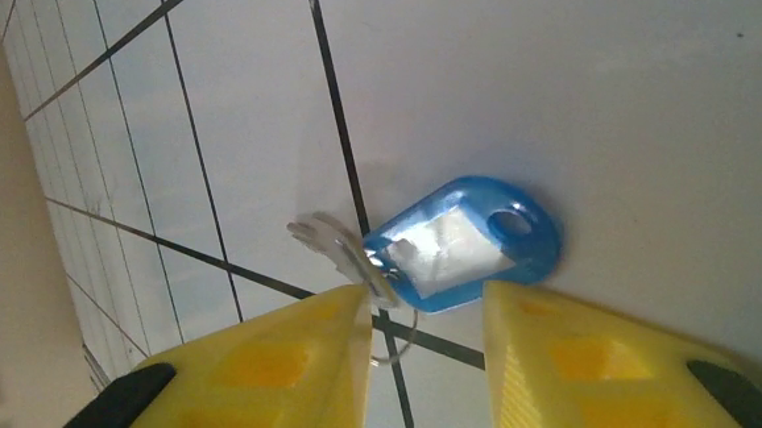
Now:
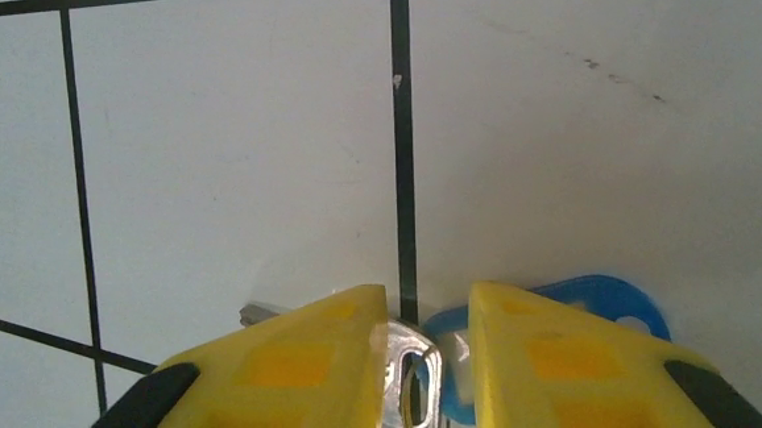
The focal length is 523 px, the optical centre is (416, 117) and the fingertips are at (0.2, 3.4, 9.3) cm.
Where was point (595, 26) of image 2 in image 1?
out of view
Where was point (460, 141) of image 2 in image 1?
[355, 44]
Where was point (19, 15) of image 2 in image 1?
[150, 26]
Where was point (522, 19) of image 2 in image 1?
out of view
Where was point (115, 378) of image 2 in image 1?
[239, 284]
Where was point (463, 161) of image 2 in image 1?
[361, 62]
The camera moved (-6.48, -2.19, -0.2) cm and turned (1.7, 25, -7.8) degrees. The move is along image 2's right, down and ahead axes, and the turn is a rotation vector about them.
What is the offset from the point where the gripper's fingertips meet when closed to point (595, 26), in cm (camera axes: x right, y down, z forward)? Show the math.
Match in image 1: out of view, so can't triangulate
Estimated depth ≈ 8.6 cm
Right of the camera = (x − centre x) × depth ÷ focal length = (595 − 416) × 8.6 ÷ 523 = 2.9 cm
Down from the camera = (y − centre y) × depth ÷ focal length = (26 − 117) × 8.6 ÷ 523 = -1.5 cm
Offset = (right, down, depth) − fingertips = (2.9, -1.5, 8.6) − (0.2, 3.4, 9.3) = (2.7, -4.9, -0.7) cm
Between the fingers? no
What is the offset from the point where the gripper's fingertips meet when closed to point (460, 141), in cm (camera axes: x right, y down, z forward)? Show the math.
Match in image 1: (355, 44)
Lens distortion: small
With the camera's turn undone = (355, 44) rotated by (-1.7, -25, 7.8) degrees = (107, 23)
Shift in x = 107 − 460 = -353 px
Pixels from centre = 107 − 416 = -309 px
Depth = (focal length × move right − pixels from centre × move ahead) ÷ shift = (523 × (-6.48) − (-309) × (-0.2)) ÷ (-353) = (-3389.04 − 61.8) ÷ (-353) = -3450.84 ÷ (-353) = 9.8 cm
Right of the camera = (x − centre x) × depth ÷ focal length = (460 − 416) × 9.8 ÷ 523 = 0.8 cm
Down from the camera = (y − centre y) × depth ÷ focal length = (141 − 117) × 9.8 ÷ 523 = 0.4 cm
Offset = (right, down, depth) − fingertips = (0.8, 0.4, 9.8) − (0.2, 3.4, 9.3) = (0.6, -3.0, 0.5) cm
Between the fingers? no
